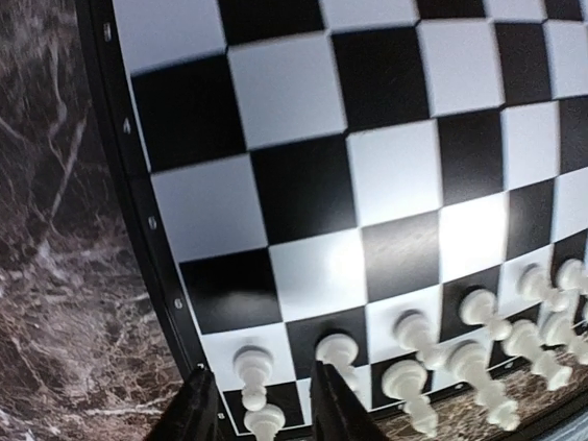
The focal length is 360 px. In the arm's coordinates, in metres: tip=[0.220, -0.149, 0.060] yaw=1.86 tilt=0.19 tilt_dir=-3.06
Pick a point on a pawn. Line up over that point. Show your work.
Pawn: pixel (405, 378)
Going straight down, the gripper lands at: (259, 318)
Error right in the image ≈ 0.060 m
Error up in the image ≈ -0.031 m
Image right, in the arm's axes = (cos(yaw), sin(yaw)) = (cos(1.86), sin(1.86)) = (-0.285, 0.958)
Image up, in the arm's axes = (-sin(yaw), cos(yaw)) = (-0.958, -0.285)
Move = error right × image right + error up × image up = 0.060 × (-0.285, 0.958) + (-0.031) × (-0.958, -0.285) = (0.013, 0.066) m
Target = tip + move = (0.220, -0.149) + (0.013, 0.066) = (0.233, -0.083) m
Distance to move = √(0.013² + 0.066²) = 0.067 m
Lined up before the move (within 0.02 m)? 0.067 ≥ 0.02, so no
